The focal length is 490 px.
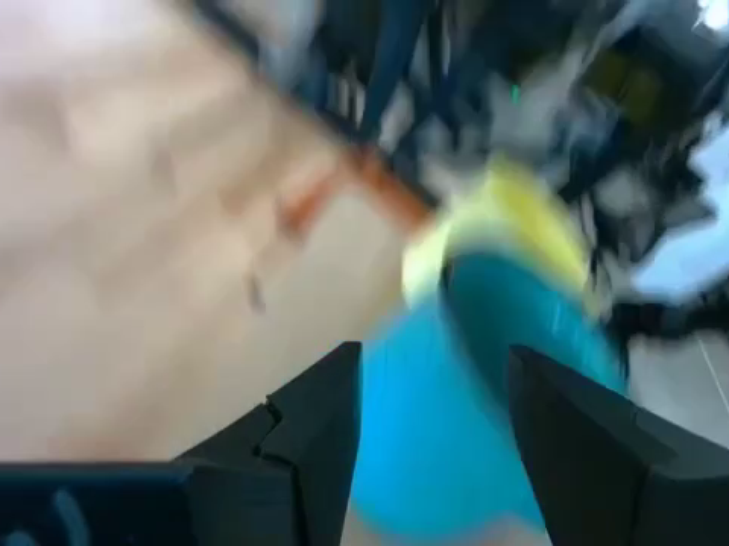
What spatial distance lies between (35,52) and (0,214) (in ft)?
0.727

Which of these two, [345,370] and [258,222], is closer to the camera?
[345,370]

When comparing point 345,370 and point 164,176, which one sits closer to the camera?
point 345,370

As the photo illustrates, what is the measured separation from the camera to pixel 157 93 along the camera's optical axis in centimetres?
59.7

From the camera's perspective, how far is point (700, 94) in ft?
1.672

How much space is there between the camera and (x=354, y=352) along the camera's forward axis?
100 mm

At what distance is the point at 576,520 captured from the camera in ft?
0.239

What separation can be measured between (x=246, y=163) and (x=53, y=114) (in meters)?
0.210

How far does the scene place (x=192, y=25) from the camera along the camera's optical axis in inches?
29.31

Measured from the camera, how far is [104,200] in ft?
1.496

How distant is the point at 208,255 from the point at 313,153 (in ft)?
1.018

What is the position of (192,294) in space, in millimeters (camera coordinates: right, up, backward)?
(-157, -20, -458)

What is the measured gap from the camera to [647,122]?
0.559 m

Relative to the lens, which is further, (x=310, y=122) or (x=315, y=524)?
(x=310, y=122)

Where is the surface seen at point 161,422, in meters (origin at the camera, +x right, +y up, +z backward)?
(-0.152, -0.113, -0.376)

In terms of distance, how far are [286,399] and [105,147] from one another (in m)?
0.502

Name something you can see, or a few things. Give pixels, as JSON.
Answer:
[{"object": "teal mug", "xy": [479, 381]}]

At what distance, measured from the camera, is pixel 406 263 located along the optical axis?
334 mm
